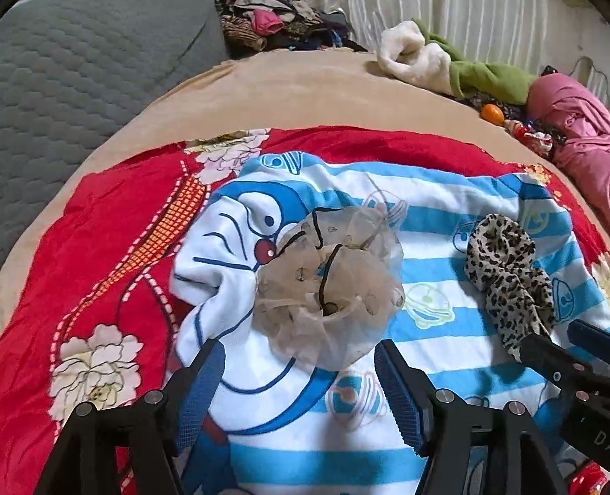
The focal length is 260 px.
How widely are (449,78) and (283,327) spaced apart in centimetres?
78.6

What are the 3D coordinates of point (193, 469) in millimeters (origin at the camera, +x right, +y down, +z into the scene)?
(-51, 97, 78)

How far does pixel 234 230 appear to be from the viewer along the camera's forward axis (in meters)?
0.157

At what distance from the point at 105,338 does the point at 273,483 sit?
5.88 inches

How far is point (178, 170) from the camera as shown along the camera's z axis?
0.941 feet

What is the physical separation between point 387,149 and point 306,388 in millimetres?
244

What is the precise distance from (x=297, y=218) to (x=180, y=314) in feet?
0.348

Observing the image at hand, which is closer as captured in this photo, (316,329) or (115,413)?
(115,413)

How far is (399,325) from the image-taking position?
161mm

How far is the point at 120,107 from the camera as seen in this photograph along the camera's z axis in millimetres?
521

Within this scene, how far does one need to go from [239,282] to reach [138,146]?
0.402 m

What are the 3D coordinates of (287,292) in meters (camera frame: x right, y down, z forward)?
(-0.009, 0.024, 0.140)

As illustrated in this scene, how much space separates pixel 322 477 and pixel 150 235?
0.226 meters

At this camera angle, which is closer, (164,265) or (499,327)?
(499,327)

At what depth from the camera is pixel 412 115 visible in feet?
1.433

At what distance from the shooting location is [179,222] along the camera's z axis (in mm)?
216

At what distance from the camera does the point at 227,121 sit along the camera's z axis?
396 mm

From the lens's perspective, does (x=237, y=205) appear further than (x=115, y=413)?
Yes

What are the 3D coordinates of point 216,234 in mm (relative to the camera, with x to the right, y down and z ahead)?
(-52, -8, 151)

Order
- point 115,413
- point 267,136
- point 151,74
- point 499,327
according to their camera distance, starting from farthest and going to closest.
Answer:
point 151,74 → point 267,136 → point 499,327 → point 115,413

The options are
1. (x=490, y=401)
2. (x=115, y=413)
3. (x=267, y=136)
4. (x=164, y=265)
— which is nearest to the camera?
(x=115, y=413)

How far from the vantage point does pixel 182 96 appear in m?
0.578

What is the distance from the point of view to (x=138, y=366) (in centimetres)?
13.9
